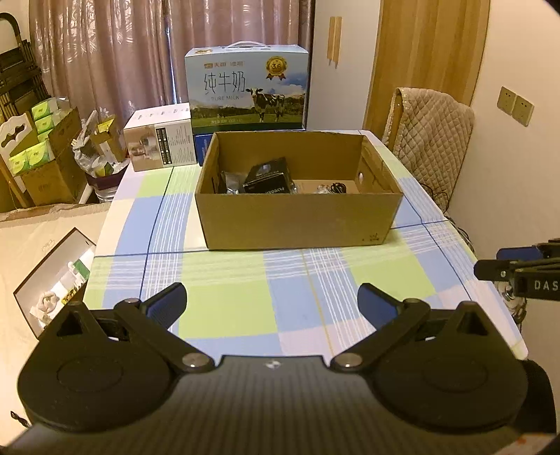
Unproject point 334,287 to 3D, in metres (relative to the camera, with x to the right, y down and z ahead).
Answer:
(0.102, 0.108, 0.418)

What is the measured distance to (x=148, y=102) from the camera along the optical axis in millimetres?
1435

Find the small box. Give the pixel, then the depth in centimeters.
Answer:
(159, 144), 59.9 centimeters

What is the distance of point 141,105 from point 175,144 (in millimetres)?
1170

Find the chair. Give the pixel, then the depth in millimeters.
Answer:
[431,140], 827 millimeters

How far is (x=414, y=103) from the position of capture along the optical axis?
0.728m

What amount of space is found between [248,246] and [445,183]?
95.3 centimetres

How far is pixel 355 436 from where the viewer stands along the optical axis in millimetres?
35

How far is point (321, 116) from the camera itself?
1.326 meters

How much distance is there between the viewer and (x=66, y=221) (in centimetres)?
87.6

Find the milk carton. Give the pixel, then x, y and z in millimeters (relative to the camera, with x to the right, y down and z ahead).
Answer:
[247, 88], at (-58, -301, 532)

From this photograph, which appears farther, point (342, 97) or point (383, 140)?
point (342, 97)

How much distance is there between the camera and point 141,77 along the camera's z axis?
130.1cm

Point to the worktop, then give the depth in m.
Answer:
(228, 305), 0.390 m

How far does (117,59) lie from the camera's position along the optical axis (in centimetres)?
116.2

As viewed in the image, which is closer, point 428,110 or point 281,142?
point 281,142

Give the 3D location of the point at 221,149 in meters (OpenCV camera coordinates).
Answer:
(-0.112, -0.159, 0.548)

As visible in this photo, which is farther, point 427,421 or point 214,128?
point 214,128

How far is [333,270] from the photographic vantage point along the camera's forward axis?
0.443 meters

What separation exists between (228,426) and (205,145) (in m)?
0.645

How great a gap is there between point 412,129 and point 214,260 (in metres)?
0.791

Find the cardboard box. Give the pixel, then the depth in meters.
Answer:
[298, 217], 0.414 meters
